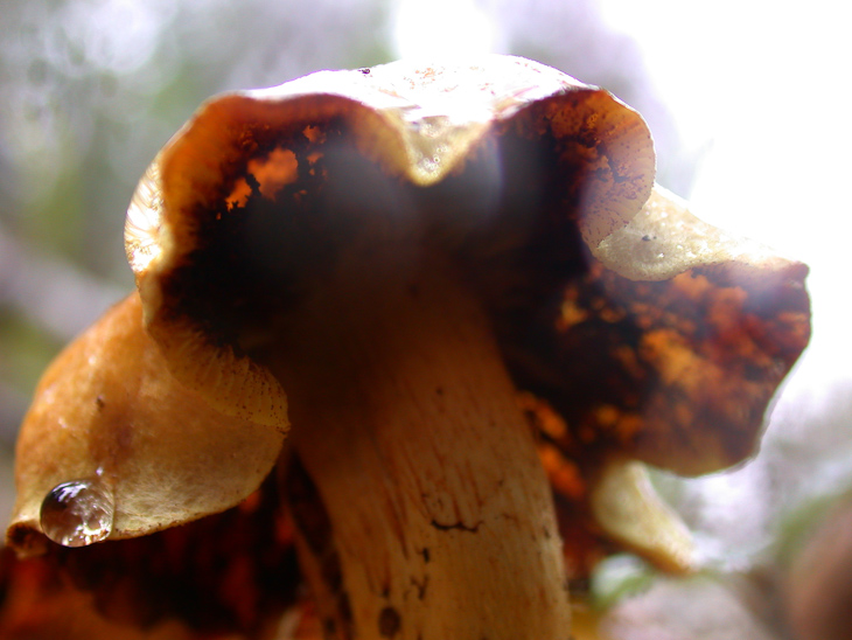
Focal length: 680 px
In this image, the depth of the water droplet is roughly 4.3 centimetres.
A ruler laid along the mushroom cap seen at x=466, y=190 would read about 5.1 centimetres.
